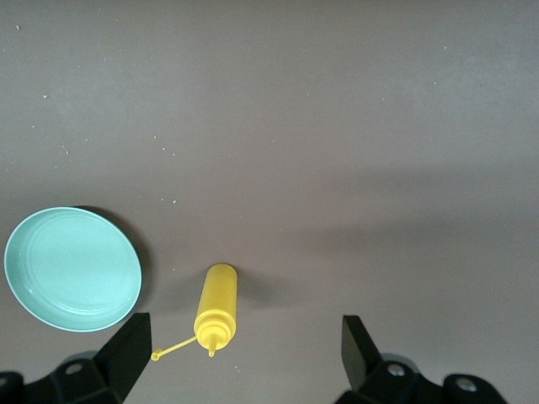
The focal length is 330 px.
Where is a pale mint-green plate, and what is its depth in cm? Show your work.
Position in the image: (72, 265)
Edge pixels: (9, 237), (136, 301)
Size in the image = √((136 - 9)² + (301 - 237)²) = 142 px
Physical size ≈ 20.0 cm
Depth = focal length × physical size / size in the image = 330 × 20.0 / 142 = 46.5 cm
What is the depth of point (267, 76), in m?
0.436
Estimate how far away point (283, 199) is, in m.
0.474
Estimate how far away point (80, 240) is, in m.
0.485
